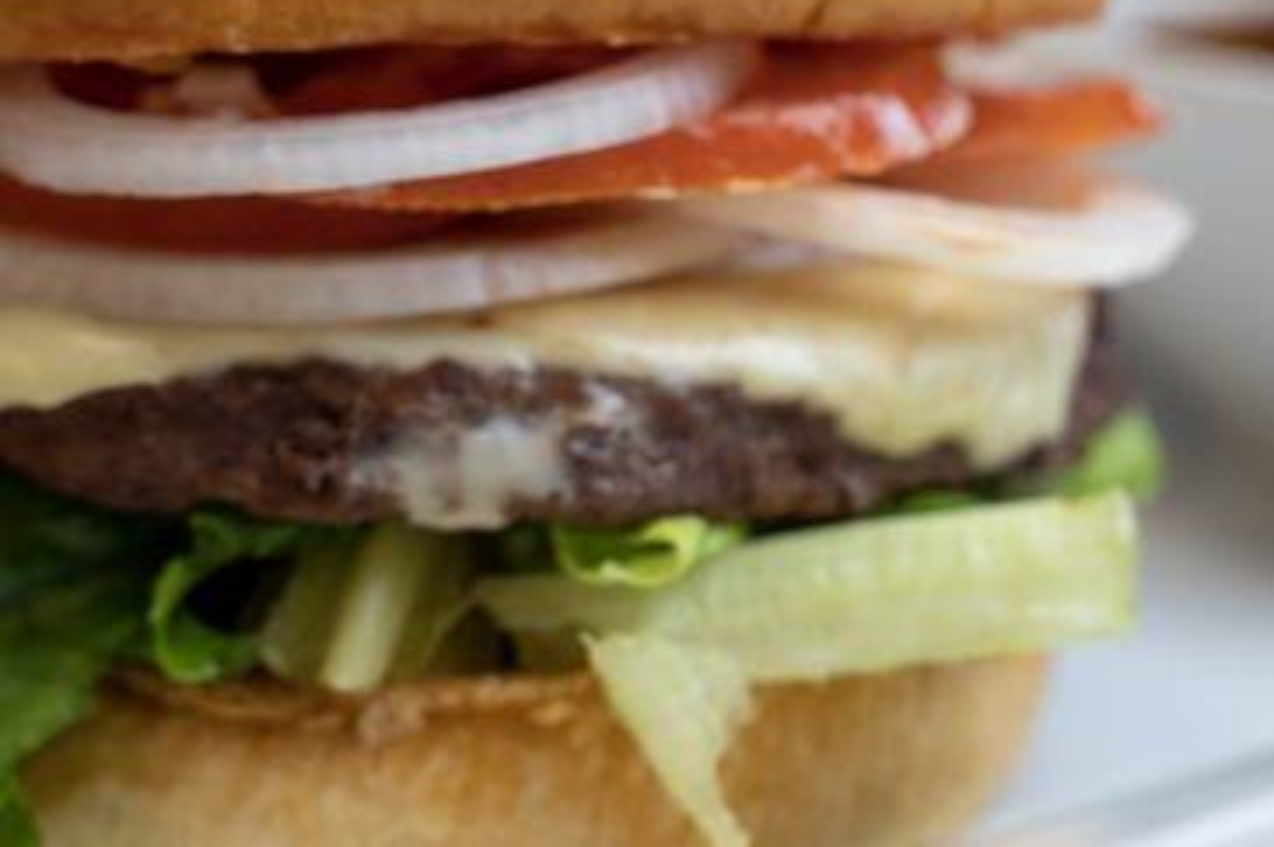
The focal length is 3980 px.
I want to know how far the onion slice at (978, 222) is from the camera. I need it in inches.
approximately 12 in
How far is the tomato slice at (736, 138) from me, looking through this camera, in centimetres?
approximately 30 cm
